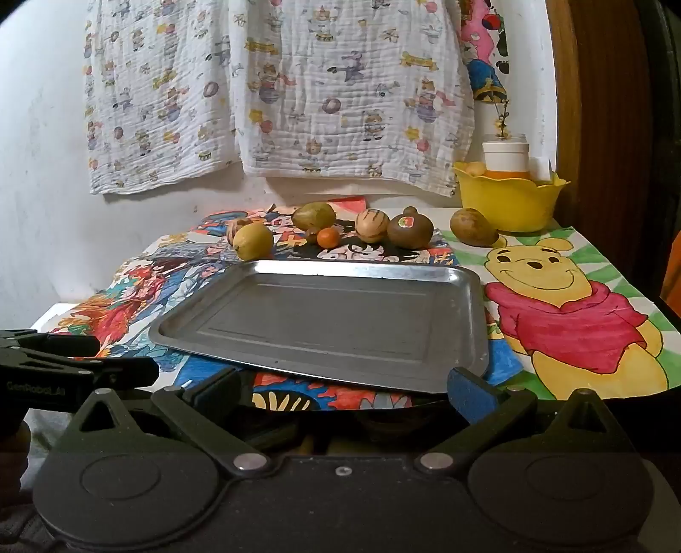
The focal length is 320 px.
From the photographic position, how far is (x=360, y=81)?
514 mm

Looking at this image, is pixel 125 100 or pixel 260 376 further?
pixel 125 100

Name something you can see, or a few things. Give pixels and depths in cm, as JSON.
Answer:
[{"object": "yellow bowl", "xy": [509, 200], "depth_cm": 42.9}, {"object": "green mango", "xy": [314, 216], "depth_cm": 50.8}, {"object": "yellow lemon", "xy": [253, 241], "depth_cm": 42.2}, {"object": "empty metal tray", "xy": [464, 340], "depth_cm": 24.3}, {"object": "brownish pear", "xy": [471, 226], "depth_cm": 42.7}, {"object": "sticker", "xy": [406, 222], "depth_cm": 42.7}]

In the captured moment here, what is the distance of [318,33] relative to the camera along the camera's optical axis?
1.535 ft

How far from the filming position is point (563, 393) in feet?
0.597

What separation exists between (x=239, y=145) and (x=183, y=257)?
0.257 metres

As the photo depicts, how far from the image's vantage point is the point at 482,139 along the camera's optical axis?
1.803 ft

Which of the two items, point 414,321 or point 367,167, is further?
point 367,167

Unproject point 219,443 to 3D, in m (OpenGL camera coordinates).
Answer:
(-0.027, -0.032, -0.059)

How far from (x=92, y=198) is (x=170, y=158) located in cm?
35.9

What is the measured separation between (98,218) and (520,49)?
1195mm

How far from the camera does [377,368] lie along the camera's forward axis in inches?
9.22

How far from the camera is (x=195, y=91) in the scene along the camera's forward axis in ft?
1.763

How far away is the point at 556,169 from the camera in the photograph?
489 millimetres

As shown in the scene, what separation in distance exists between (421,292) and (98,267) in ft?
3.413

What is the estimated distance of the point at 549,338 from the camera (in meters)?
0.245

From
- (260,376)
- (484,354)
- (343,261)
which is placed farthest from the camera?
(343,261)

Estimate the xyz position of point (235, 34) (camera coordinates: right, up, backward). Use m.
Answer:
(-0.219, 0.515, -0.448)
